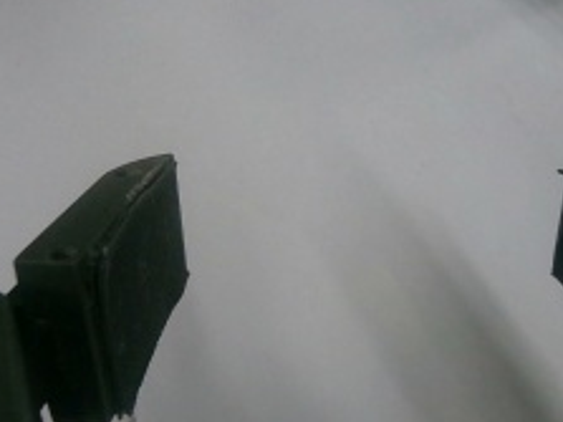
What is the range offset of the surface at (1, 109) behind the surface at (200, 125)? Reply in plain English.

Depth difference is 2.8 centimeters.

what is distance of the surface at (276, 327) to the camera
Reply in plain English.

It's roughly 14.6 centimeters from the lens.

How far is the surface at (286, 415) from me, looking through this camera? Reply in plain English.

Its depth is about 13.5 centimeters.

Distance, the surface at (200, 125) to the surface at (334, 294)? Reply in plain English.

7.5 centimeters or so.

At what distance from the camera does the surface at (334, 294) appear? Reply in plain English.

14.5 centimeters.

Report the point-to-point distance between the surface at (407, 281) and the surface at (286, 415). Reply in plain English.

Straight line: 4.5 centimeters.

Estimate the true distance between the surface at (276, 327) and the surface at (377, 400). Reply in plain English.

It's about 3.2 centimeters.

